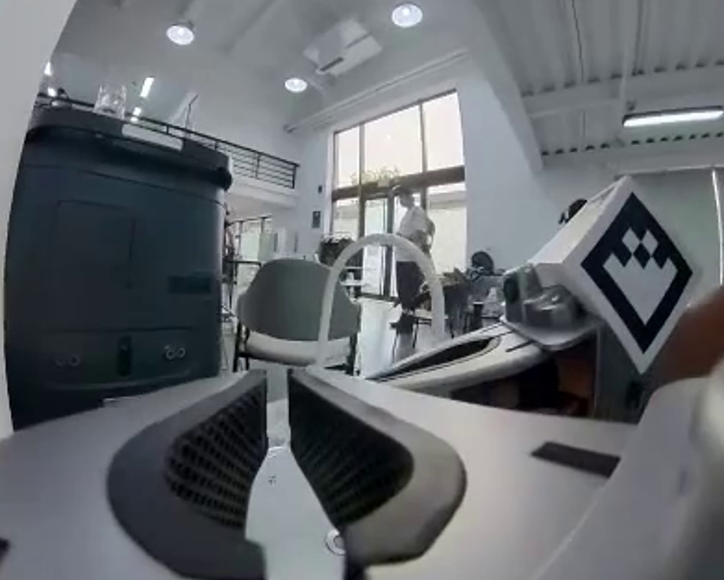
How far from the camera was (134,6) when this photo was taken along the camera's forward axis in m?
2.103

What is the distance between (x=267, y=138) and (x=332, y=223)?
2.601 m

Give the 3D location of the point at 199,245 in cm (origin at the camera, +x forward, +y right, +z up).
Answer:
(55.9, -36.7, 9.3)

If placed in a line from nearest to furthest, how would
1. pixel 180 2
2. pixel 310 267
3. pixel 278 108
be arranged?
pixel 310 267 < pixel 180 2 < pixel 278 108

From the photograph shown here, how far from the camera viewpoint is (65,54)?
1945mm

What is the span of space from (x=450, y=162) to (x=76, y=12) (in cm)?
746.5

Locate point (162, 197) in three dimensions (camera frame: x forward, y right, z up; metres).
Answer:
(0.457, -0.409, 0.184)

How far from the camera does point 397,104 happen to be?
16.976 feet

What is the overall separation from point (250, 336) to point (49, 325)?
786 mm

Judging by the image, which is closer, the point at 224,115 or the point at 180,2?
the point at 180,2

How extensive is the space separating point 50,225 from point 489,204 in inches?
202.00

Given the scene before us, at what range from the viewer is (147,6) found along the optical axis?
7.263 feet

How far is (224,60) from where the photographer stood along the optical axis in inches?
161.55

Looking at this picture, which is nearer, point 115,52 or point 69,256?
point 69,256

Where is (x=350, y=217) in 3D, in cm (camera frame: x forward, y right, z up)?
(626.6, -21.1, 161.8)

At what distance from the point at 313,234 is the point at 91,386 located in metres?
6.419

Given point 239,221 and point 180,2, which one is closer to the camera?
point 180,2

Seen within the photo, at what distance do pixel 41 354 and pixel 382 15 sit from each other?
576.7 centimetres

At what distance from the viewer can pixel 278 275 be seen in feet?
2.785

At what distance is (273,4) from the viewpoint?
2966mm

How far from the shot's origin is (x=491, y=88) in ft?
6.778

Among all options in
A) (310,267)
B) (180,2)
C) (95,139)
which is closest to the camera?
(95,139)

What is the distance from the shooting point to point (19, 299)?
25.8 centimetres
